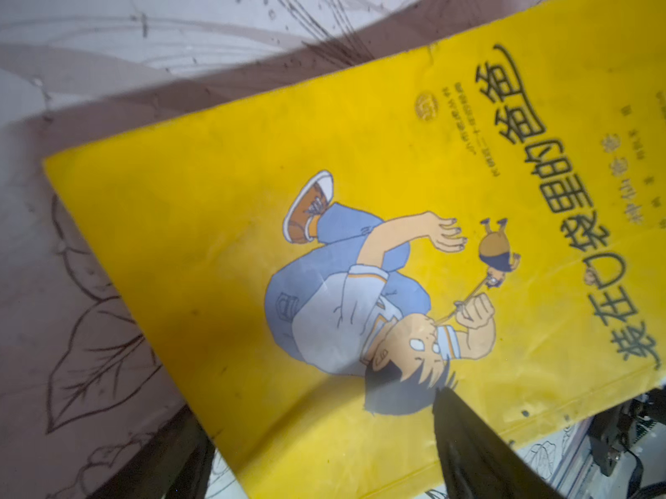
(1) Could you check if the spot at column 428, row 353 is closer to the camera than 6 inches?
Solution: yes
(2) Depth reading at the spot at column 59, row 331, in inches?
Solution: about 2.9 inches
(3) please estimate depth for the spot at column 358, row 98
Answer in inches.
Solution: about 3.4 inches
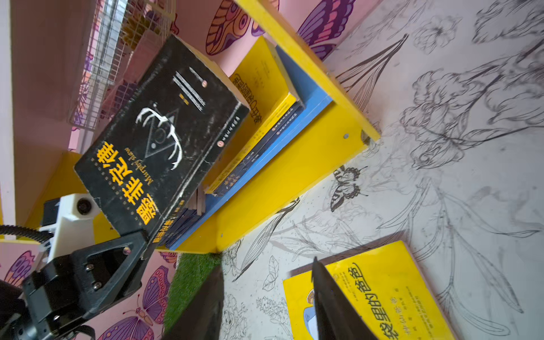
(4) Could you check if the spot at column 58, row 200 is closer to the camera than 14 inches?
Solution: yes
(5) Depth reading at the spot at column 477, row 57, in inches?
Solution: about 9.9 inches
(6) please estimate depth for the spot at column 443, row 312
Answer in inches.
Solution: about 8.2 inches
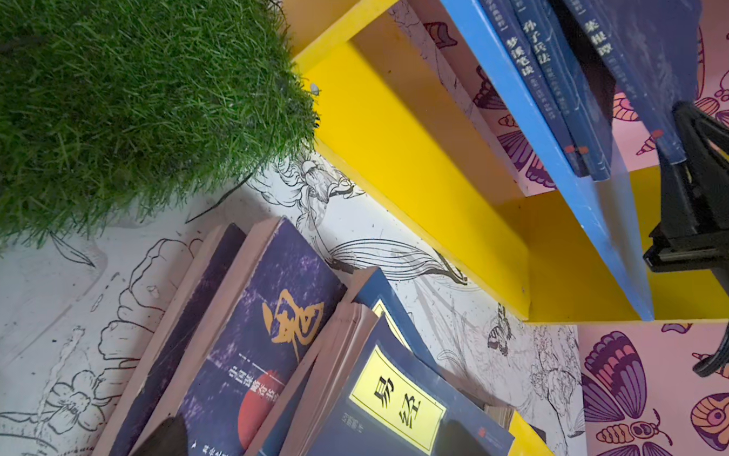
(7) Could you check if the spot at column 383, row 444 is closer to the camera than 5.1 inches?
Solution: no
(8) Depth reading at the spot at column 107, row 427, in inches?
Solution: about 5.7 inches
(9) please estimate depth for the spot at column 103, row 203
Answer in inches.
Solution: about 5.6 inches
